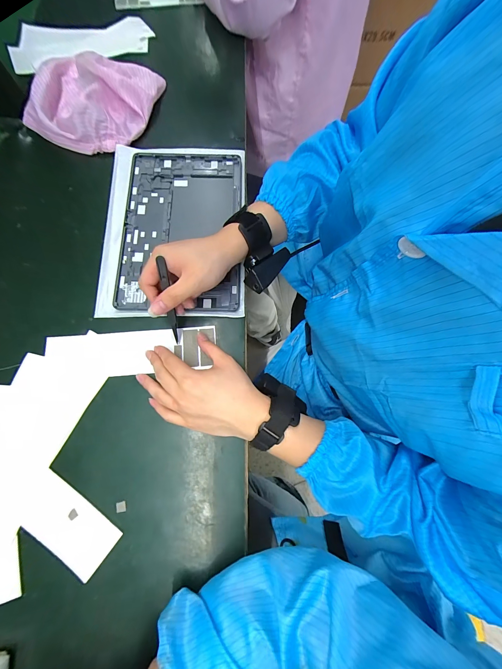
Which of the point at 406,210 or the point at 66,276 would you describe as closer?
the point at 406,210

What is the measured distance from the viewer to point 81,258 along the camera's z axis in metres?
0.386

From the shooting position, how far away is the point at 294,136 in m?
0.692

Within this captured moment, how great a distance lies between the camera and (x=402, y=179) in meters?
0.199

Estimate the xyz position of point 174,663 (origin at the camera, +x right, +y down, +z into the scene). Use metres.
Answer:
(-0.064, 0.277, 0.225)

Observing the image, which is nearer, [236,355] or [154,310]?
[154,310]

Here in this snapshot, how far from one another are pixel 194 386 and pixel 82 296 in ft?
0.730

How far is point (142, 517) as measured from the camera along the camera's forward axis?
0.307 metres

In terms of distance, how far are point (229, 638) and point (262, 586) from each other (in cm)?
4.3

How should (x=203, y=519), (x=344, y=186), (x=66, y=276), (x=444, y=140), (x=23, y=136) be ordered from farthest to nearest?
(x=23, y=136), (x=66, y=276), (x=203, y=519), (x=344, y=186), (x=444, y=140)

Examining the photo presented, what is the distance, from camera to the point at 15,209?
40.1 centimetres

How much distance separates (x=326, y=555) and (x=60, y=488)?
304mm

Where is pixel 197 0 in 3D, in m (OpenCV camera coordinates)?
(-0.109, -0.687, 0.548)

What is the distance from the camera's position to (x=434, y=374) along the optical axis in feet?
0.599

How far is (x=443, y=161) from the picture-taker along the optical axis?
16.9 centimetres

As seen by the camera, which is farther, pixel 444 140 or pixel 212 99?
pixel 212 99

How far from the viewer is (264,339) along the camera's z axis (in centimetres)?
100.9

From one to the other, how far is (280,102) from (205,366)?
0.688 meters

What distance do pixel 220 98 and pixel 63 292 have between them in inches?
21.72

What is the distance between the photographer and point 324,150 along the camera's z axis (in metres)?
0.325

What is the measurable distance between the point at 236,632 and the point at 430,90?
0.443 metres

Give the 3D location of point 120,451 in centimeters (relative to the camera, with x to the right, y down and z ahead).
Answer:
(-15.8, 14.2, 32.4)

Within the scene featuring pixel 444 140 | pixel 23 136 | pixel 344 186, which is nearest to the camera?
pixel 444 140
